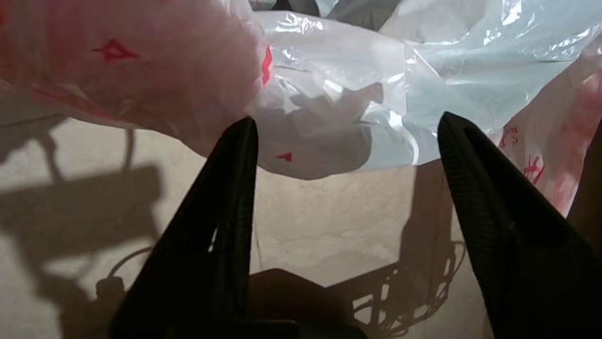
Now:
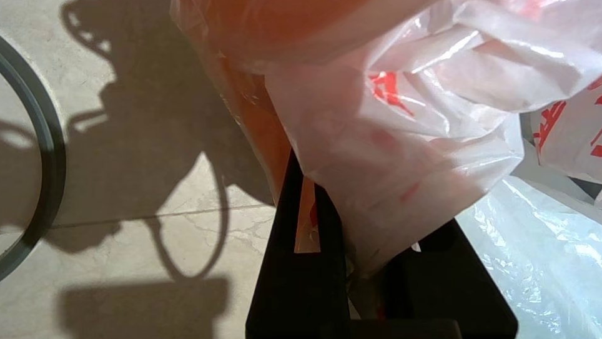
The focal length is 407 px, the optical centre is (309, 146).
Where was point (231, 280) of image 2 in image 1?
[162, 167]
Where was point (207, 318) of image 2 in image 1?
[145, 204]
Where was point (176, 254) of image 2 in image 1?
[99, 148]
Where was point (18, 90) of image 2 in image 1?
out of view
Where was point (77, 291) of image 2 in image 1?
[4, 195]
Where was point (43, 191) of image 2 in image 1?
out of view
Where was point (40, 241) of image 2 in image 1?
out of view
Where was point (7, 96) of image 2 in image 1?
out of view
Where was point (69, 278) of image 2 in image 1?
out of view
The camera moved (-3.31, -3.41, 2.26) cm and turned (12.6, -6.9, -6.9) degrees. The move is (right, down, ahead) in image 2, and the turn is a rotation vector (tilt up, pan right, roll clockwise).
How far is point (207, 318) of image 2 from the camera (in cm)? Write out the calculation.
Match in image 1: (145, 204)
Lens distortion: small
With the camera's turn undone = (145, 204) rotated by (-12.6, 6.9, 6.9) degrees = (182, 277)
Parallax in y = 277 - 318 = -41 px
Pixels from centre = 277 - 146 = 131 px
Depth = (focal length * move down - pixels from centre * move ahead) / parallax = (407 * (-3.41) - 131 * 2.26) / (-41) = (-1387.87 - 296.06) / (-41) = -1683.93 / (-41) = 41.1 cm
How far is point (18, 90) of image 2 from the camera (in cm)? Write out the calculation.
Match in image 1: out of view, so can't triangulate
Depth ~ 31.9 cm
